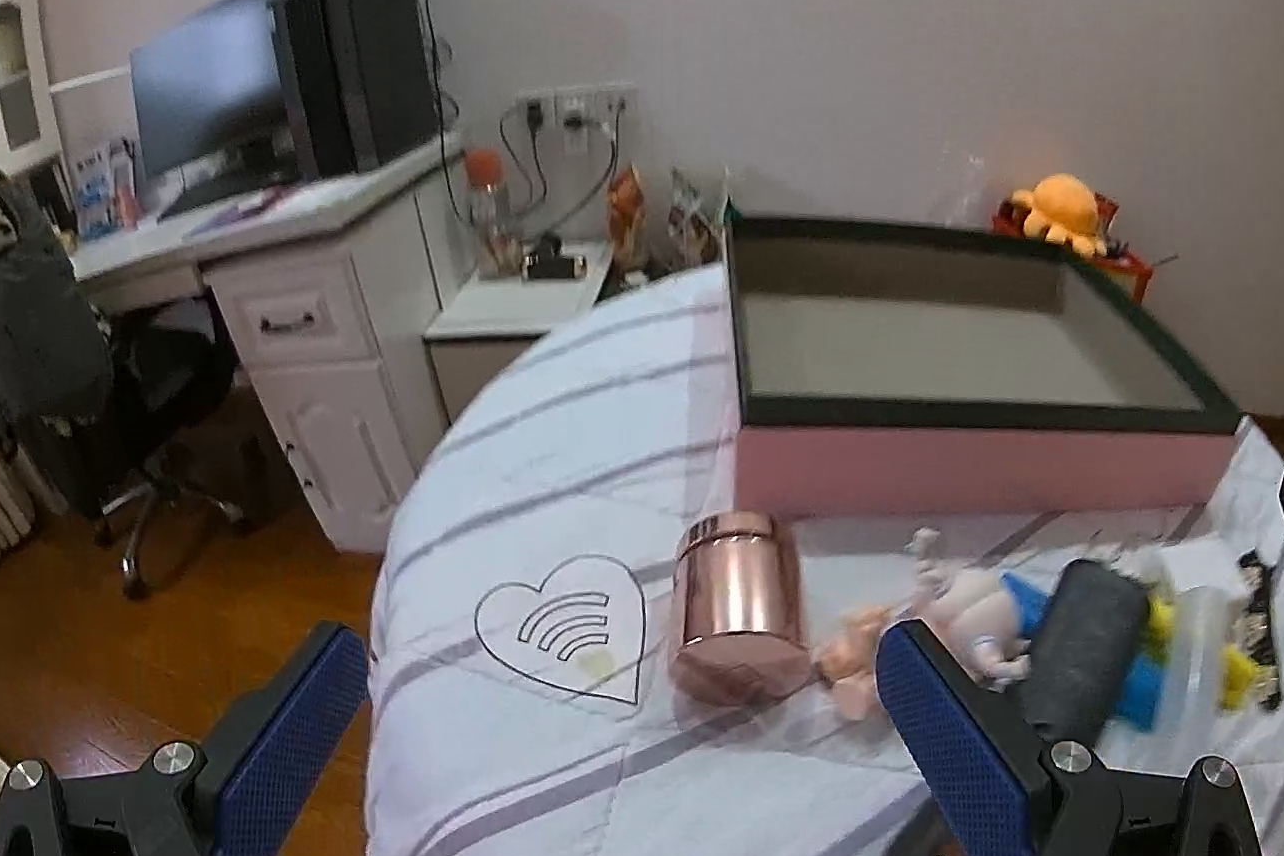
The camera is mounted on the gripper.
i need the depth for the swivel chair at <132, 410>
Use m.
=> 1.000 m
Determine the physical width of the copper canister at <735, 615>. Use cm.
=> 4.0 cm
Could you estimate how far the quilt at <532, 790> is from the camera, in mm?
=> 170 mm
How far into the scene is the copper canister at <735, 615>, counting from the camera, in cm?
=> 17.9 cm
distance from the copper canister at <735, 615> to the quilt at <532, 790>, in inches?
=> 3.3 in
